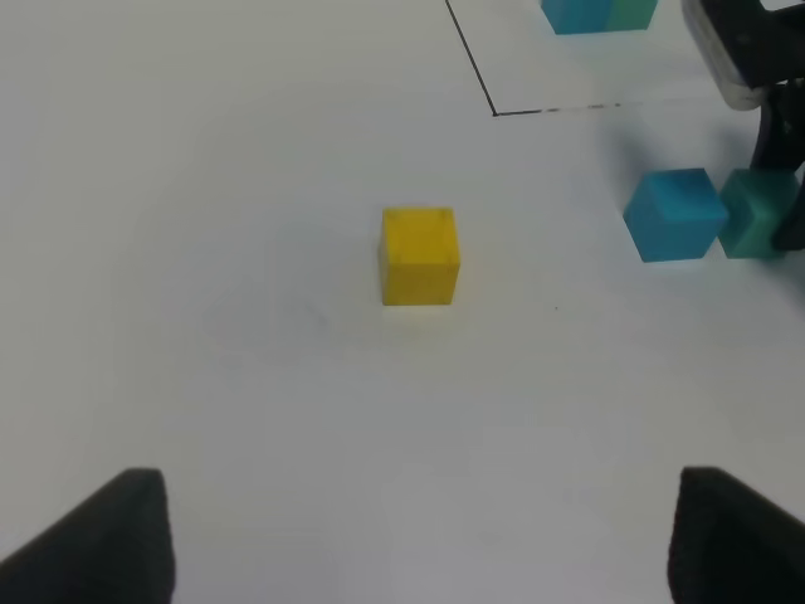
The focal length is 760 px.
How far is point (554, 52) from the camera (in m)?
0.60
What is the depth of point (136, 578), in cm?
10.5
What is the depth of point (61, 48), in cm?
55.8
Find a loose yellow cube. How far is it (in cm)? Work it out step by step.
Pixel: (420, 256)
Edges: (420, 208), (420, 305)
Size in the image = 305 - 208 = 97 px
Real size ≈ 5.5 cm
Distance = focal length · real size / size in the image = 760 · 5.5 / 97 = 43.1 cm
